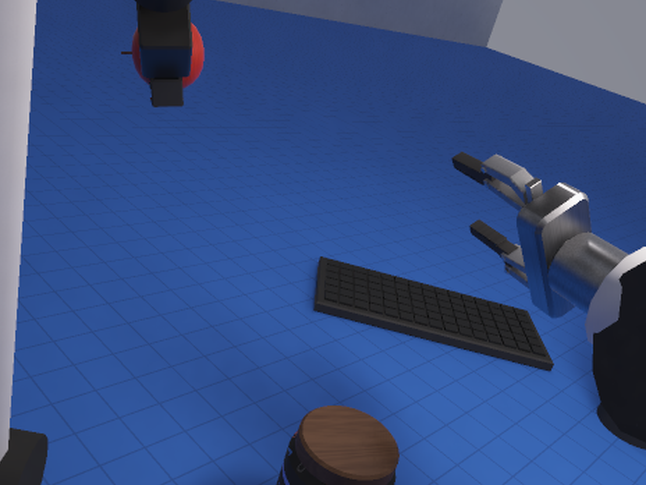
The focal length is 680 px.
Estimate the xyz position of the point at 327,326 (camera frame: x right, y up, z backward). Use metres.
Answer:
(0.006, -0.097, -0.789)

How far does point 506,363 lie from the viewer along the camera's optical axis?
32.50 inches

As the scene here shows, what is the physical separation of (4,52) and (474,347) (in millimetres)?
703

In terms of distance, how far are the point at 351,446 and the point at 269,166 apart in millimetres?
839

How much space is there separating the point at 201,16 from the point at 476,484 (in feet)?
8.064

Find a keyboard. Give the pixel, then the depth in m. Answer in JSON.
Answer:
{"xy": [429, 312], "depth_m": 0.852}

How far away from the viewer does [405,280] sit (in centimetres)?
91.9

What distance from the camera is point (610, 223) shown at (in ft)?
5.020

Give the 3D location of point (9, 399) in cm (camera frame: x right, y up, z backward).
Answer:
(-13.8, -6.9, -30.2)

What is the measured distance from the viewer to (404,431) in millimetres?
654

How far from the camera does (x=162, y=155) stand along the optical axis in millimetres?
1150

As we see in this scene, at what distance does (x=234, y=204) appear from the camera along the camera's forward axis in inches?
41.07

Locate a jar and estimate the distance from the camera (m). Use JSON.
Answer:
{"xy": [333, 482], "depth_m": 0.444}

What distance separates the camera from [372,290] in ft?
2.839

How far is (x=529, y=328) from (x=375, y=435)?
471 mm

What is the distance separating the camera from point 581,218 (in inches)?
18.02
